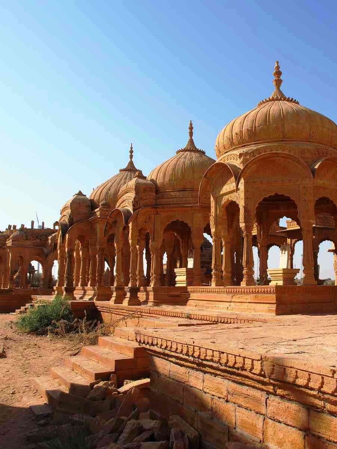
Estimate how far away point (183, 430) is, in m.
3.994
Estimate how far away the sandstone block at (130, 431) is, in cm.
393.8
